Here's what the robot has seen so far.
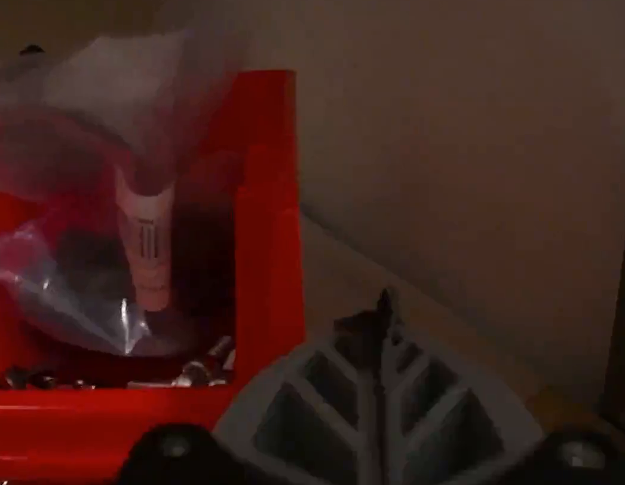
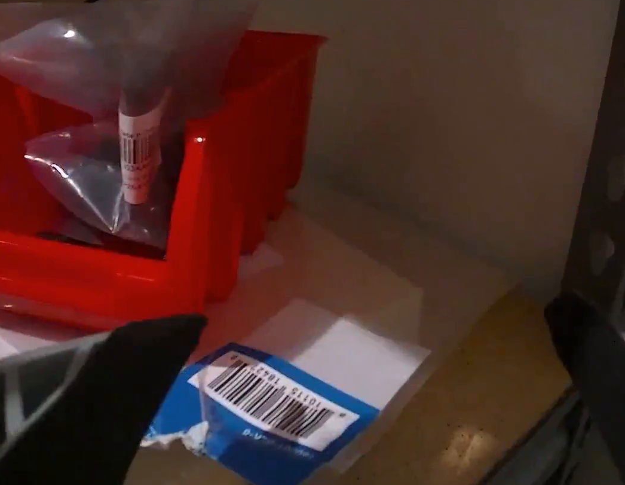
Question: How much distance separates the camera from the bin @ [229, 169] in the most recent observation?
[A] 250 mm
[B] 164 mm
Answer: B

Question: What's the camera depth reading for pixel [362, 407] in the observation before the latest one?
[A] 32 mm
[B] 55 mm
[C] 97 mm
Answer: C

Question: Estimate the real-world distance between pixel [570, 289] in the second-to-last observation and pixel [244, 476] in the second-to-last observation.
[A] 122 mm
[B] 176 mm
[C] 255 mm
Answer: B

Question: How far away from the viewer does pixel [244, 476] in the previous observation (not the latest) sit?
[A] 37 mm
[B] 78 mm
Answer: B

